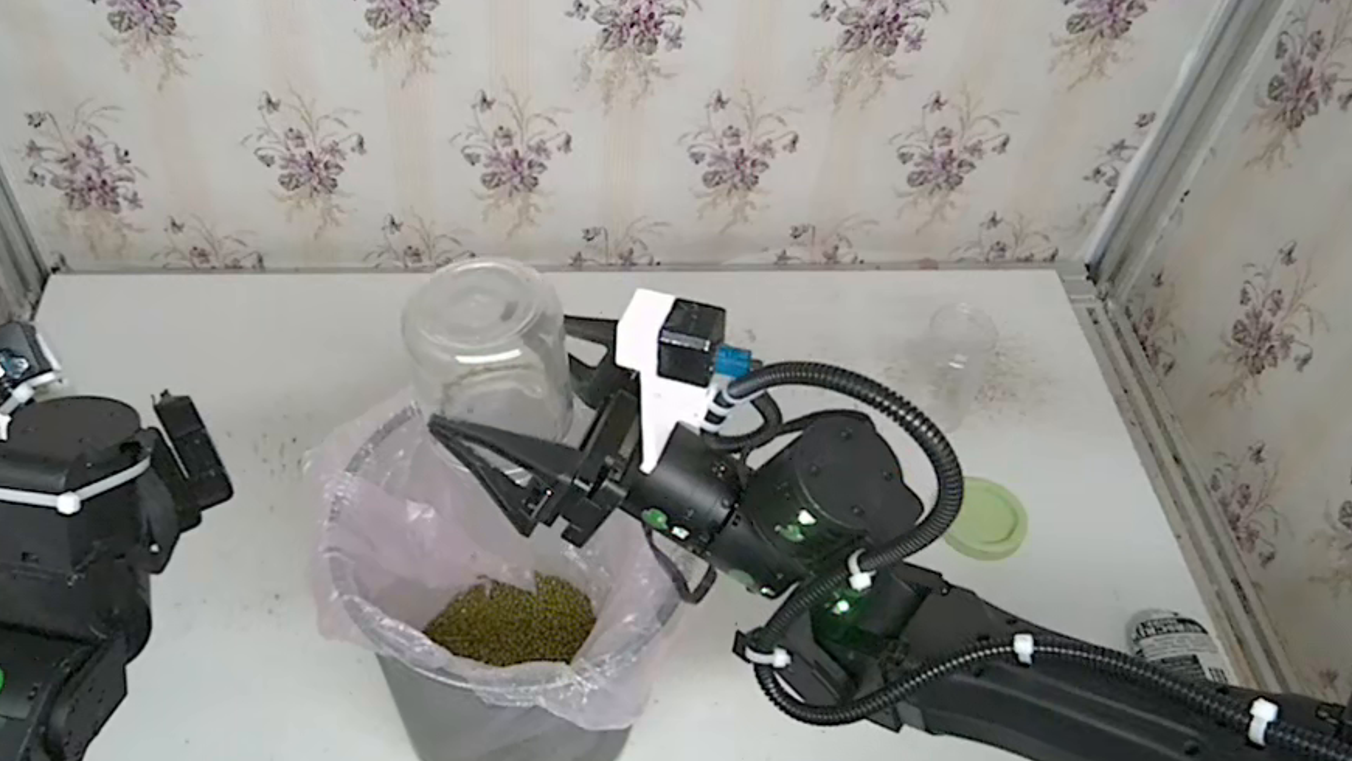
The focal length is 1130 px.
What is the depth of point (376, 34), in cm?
106.4
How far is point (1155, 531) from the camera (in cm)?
103.7
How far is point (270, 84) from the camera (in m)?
1.099
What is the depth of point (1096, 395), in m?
1.136
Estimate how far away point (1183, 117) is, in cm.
111.4
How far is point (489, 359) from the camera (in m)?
0.552
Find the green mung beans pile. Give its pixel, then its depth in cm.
(539, 618), 92.5 cm
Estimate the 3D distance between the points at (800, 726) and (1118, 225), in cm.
89.1
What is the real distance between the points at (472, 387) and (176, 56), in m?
0.610
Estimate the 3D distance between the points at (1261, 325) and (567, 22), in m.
0.703
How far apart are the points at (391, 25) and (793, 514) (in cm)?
70.5
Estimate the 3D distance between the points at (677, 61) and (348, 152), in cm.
34.4
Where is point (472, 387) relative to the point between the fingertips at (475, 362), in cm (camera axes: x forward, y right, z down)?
4.0, -0.4, 1.4
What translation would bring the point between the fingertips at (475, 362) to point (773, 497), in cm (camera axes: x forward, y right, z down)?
-6.6, 14.7, 6.6
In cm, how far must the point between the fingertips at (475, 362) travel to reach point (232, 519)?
17.8
